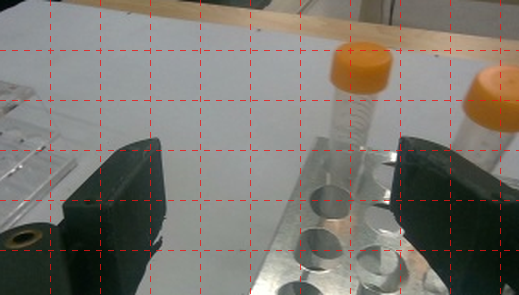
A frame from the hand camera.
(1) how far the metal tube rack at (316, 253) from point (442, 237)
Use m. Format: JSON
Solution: {"answer_m": 0.06}
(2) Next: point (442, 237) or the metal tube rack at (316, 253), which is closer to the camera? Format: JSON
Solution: {"answer": "point (442, 237)"}
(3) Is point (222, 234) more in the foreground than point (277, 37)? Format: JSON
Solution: {"answer": true}
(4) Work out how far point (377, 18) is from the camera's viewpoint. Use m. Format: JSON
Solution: {"answer_m": 1.53}
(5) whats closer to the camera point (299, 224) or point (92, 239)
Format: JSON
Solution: {"answer": "point (92, 239)"}
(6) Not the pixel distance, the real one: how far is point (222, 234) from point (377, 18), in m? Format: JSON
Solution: {"answer_m": 1.53}
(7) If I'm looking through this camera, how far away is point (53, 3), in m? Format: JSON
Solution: {"answer_m": 0.54}
